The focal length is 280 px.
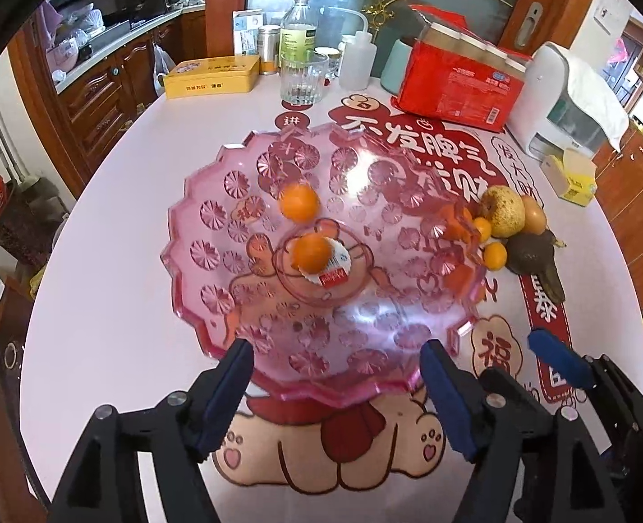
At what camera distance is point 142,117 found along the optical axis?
0.397m

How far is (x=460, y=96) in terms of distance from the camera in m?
0.423

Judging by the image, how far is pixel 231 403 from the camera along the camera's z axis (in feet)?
0.287

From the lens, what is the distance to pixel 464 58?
1.154 feet

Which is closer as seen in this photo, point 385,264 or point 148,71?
point 385,264

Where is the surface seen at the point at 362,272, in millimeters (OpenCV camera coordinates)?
(42, 11, 281)

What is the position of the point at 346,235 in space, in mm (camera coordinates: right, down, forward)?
(27, -29, 303)

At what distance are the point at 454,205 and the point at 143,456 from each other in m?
0.388

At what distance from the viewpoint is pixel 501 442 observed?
51 mm

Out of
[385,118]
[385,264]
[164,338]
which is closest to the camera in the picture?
[164,338]

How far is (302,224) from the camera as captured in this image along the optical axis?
0.302m

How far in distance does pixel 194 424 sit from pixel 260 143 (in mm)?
275

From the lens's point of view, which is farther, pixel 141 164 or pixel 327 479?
pixel 141 164

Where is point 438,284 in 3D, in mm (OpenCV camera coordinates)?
(107, 21, 237)

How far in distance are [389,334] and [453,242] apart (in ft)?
0.363

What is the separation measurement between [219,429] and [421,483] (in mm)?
219

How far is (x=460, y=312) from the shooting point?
0.201 m

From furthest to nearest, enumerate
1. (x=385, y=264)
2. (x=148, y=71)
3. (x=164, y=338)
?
1. (x=148, y=71)
2. (x=385, y=264)
3. (x=164, y=338)

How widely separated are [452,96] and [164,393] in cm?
62.8

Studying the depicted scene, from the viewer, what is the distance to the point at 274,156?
286mm

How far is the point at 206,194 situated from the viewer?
24.1 centimetres

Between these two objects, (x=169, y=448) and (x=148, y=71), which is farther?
(x=148, y=71)

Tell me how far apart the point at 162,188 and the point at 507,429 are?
0.395m
